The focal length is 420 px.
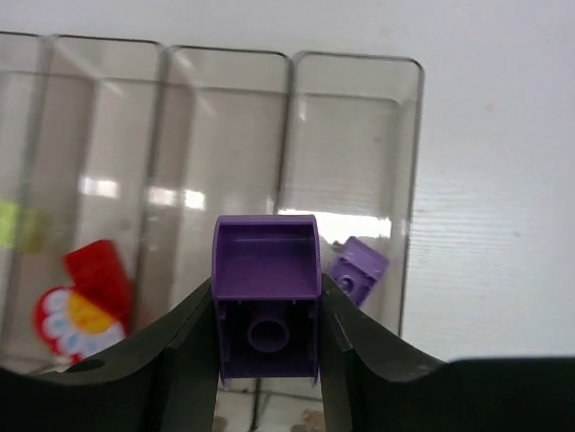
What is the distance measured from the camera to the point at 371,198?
300mm

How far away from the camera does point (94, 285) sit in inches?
11.12

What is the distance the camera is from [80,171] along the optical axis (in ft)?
1.028

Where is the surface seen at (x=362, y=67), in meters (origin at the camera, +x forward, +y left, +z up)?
(0.256, -0.046, 0.090)

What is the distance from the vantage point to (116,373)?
0.066 meters

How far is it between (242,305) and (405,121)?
0.221 meters

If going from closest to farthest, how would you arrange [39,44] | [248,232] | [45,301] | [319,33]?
[248,232], [45,301], [39,44], [319,33]

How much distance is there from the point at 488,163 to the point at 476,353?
13.3cm

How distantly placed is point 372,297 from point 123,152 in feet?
0.700

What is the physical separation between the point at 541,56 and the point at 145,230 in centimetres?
30.0

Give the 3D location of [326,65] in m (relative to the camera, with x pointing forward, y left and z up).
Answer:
(0.258, -0.024, 0.092)

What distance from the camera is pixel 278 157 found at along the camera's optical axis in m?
0.307

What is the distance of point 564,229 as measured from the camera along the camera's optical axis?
0.289 metres

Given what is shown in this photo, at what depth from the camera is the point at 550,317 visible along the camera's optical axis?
11.16 inches

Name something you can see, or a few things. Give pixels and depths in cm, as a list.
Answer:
- purple brick (265,269): 13.0 cm

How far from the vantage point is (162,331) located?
93 millimetres

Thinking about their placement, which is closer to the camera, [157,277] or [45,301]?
[45,301]

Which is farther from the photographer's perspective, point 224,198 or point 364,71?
point 224,198
